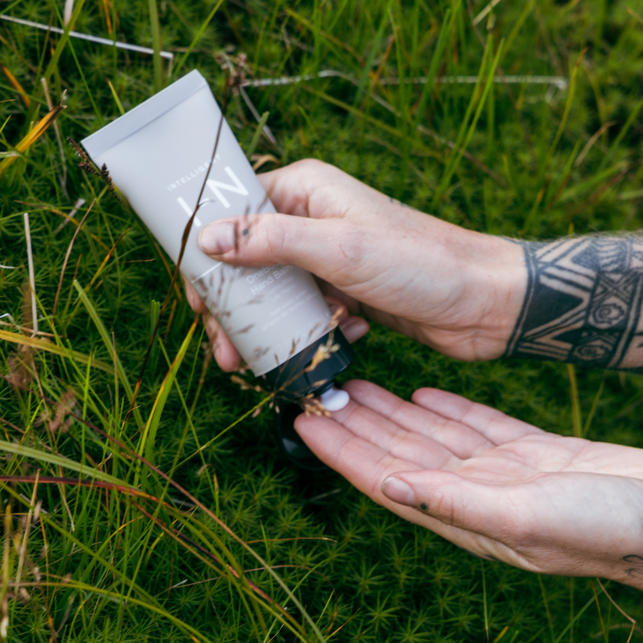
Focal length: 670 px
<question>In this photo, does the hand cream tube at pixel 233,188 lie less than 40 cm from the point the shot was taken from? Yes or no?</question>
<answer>Yes.</answer>
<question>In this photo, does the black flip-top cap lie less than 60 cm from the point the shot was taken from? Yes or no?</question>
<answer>Yes.</answer>
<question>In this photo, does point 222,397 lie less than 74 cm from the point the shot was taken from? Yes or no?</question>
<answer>Yes.</answer>
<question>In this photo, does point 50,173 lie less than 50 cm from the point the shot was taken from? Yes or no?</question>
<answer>Yes.</answer>
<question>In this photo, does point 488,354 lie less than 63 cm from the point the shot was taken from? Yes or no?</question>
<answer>Yes.</answer>
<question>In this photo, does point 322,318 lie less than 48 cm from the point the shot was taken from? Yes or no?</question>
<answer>Yes.</answer>
